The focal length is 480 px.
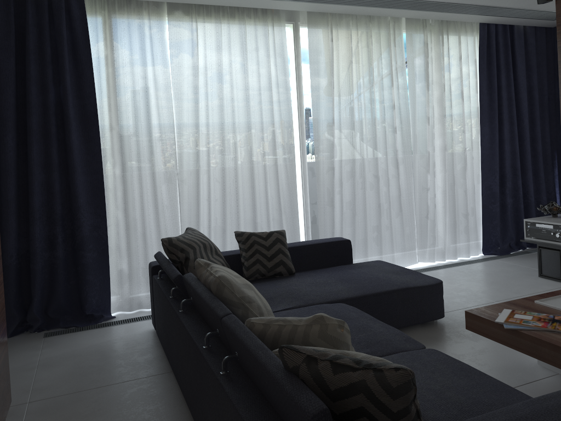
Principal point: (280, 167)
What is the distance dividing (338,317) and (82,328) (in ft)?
7.07

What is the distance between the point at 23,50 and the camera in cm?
369

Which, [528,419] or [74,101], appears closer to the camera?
[528,419]

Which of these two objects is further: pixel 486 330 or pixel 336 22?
pixel 336 22

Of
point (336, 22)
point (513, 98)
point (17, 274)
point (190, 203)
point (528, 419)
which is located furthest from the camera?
point (513, 98)

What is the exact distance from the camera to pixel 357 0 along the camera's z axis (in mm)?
4251

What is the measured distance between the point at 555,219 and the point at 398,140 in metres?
1.60

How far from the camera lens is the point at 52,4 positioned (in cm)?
372

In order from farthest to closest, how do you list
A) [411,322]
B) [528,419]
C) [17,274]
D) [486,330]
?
[17,274], [411,322], [486,330], [528,419]

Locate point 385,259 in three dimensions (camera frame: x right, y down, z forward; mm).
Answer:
(1068, 929, 4902)

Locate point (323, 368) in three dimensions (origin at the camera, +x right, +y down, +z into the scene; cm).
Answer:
(12, 54, 130)

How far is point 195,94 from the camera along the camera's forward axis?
415cm

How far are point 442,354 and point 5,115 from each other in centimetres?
331

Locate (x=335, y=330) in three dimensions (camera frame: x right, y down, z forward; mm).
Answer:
(189, 559, 1660)

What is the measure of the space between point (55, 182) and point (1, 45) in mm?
1076

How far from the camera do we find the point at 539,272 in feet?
14.3

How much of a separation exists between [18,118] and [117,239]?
121 cm

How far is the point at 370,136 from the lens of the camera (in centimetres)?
481

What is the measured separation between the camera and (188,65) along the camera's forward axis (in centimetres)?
422

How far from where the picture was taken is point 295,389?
50.0 inches

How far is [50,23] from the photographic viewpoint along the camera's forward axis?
3.76 meters

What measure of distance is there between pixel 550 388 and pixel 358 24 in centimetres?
352
